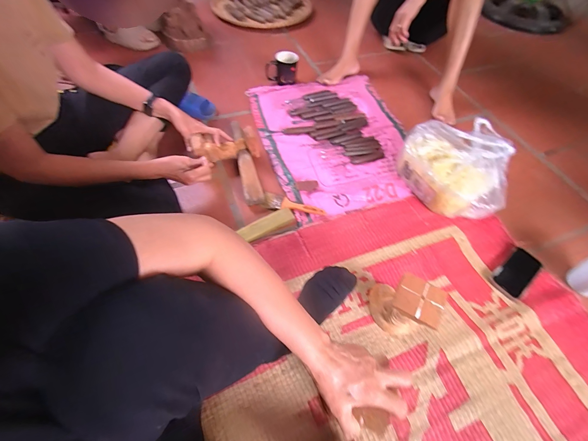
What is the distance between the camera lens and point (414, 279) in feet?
1.558

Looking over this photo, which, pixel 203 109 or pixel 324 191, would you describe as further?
pixel 203 109

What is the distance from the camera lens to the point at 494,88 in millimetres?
1142

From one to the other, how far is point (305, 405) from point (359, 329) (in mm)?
181

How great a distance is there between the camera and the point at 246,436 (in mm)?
486

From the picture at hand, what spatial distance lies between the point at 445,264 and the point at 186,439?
2.126ft

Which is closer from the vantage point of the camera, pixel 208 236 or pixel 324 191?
pixel 208 236

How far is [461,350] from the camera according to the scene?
0.579 metres

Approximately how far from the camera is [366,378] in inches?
13.85

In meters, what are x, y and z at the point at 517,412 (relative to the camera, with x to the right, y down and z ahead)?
(0.426, 0.366, 0.526)

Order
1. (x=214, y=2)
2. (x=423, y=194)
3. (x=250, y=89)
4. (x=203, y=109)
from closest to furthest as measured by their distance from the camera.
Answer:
(x=423, y=194) < (x=203, y=109) < (x=250, y=89) < (x=214, y=2)

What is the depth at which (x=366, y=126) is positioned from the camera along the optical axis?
3.094 feet

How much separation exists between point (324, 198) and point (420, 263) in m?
0.295

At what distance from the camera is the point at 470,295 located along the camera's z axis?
651 millimetres

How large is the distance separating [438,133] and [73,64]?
0.928m

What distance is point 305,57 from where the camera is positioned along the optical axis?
1.205 metres

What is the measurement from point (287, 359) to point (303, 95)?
0.868 metres

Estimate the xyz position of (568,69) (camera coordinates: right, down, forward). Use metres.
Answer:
(1.199, -0.658, 1.205)

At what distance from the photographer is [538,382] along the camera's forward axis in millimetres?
558

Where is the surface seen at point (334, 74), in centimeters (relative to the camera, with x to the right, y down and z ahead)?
(15.5, -56.4, 106.4)

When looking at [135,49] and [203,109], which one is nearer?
[203,109]

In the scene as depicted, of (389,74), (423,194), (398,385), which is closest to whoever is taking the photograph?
(398,385)

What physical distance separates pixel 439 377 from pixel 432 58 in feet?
4.004
